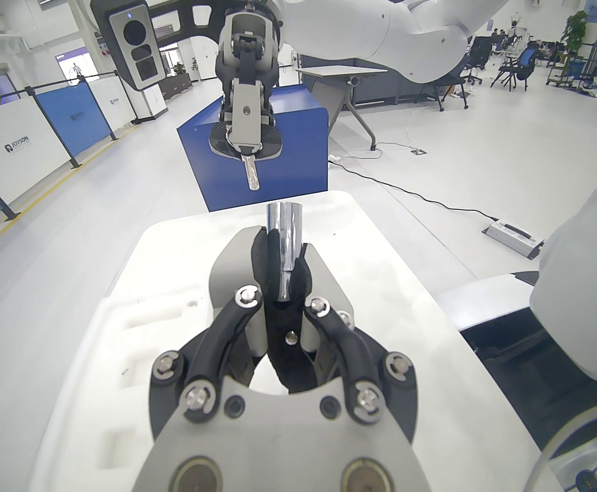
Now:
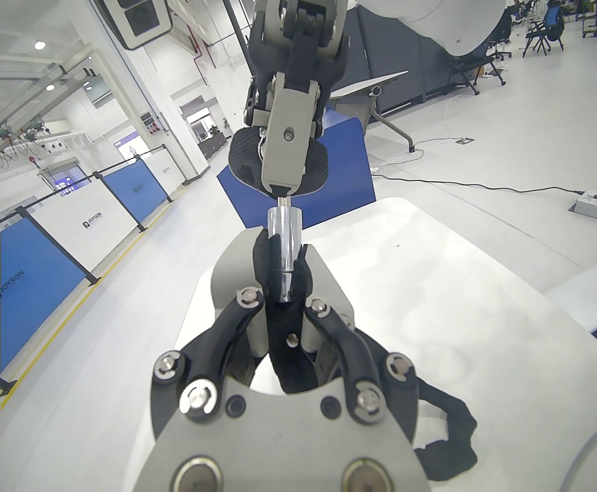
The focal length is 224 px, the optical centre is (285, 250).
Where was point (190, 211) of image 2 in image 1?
[136, 155]
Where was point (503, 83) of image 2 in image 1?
[466, 107]
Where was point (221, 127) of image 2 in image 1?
[188, 67]
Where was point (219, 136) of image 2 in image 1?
[184, 77]
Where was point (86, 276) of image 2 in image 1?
[2, 209]
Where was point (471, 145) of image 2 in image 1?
[423, 157]
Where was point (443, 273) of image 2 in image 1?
[360, 263]
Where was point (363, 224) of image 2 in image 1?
[310, 209]
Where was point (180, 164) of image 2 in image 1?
[133, 98]
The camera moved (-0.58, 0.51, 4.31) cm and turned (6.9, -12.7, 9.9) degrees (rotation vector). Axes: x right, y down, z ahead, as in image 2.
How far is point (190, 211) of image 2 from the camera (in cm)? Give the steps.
Same point in image 1: (136, 155)
Lens distortion: small
Without the rotation = (136, 155) rotated by (-6.9, 12.7, -9.9) degrees = (193, 213)
Disparity in x = 193 − 190 = 3 px, too small to triangulate
Estimated depth ≈ 379.3 cm
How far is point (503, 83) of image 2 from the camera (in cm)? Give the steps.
Same point in image 1: (466, 107)
Lens distortion: too large to triangulate
Estimated depth ≈ 288.7 cm
